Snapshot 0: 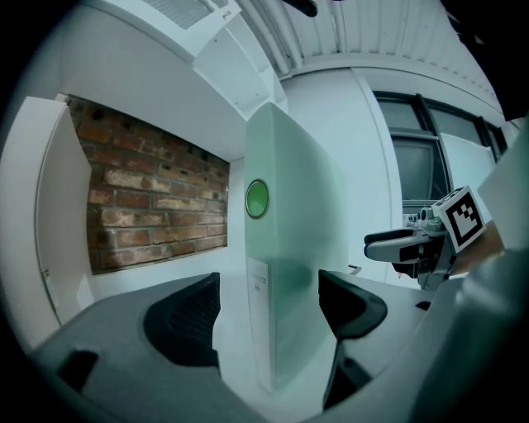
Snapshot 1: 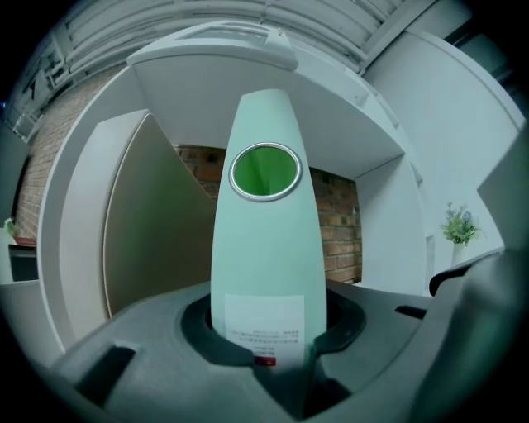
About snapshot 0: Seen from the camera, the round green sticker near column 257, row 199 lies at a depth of 7.8 cm.
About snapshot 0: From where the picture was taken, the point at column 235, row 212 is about 55.1 cm away.
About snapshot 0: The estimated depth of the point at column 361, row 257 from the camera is 78.9 cm.
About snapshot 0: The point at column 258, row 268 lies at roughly 7.3 cm from the camera.
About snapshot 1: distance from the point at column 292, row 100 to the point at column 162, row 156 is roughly 24.2 cm
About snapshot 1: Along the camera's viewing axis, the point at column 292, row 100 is 18.9 cm out.
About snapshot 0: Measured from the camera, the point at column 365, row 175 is 77.4 cm away.
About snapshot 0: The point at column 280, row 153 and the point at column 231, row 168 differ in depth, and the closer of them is the point at column 280, row 153.
